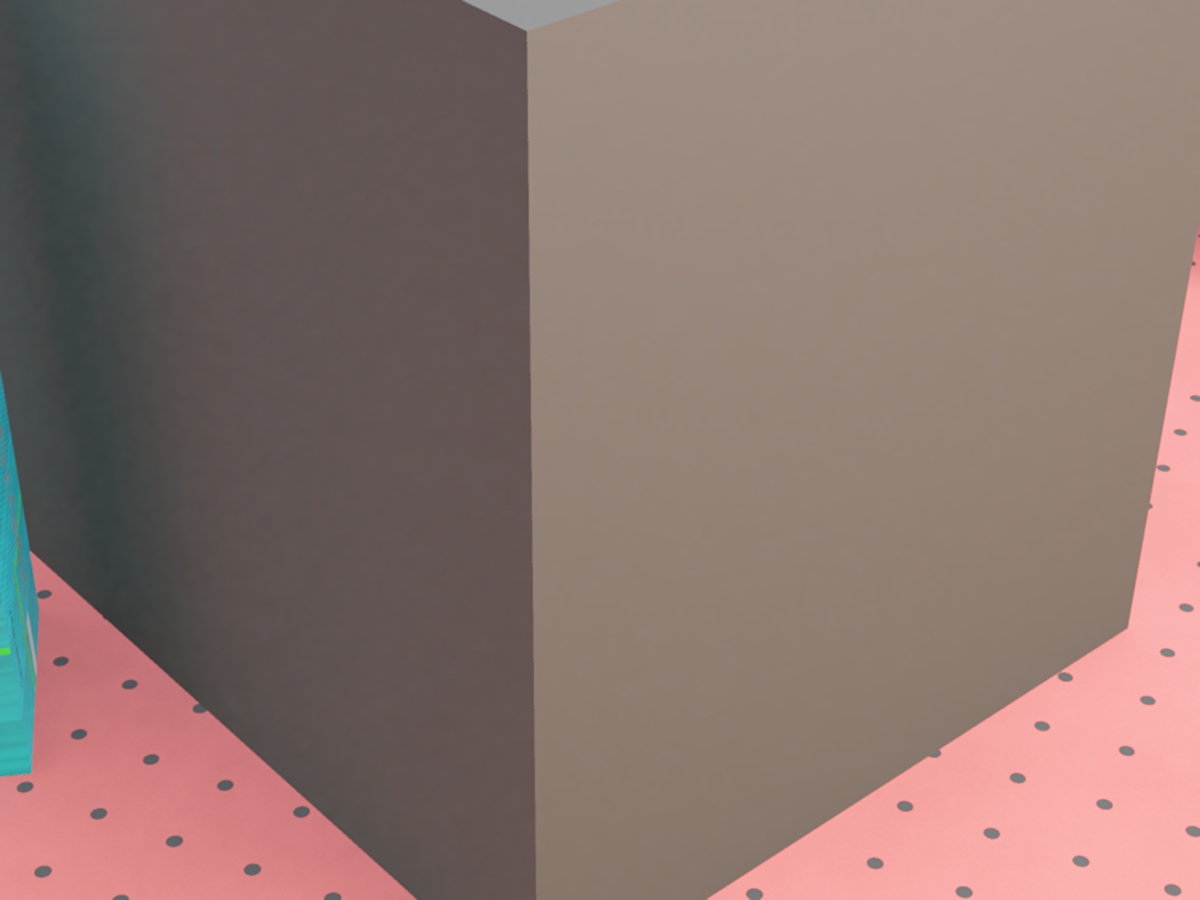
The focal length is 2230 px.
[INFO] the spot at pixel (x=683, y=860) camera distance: 0.485 metres
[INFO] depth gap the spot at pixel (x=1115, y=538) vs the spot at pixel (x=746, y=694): 0.082 metres
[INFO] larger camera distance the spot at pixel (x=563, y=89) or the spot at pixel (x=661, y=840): the spot at pixel (x=661, y=840)
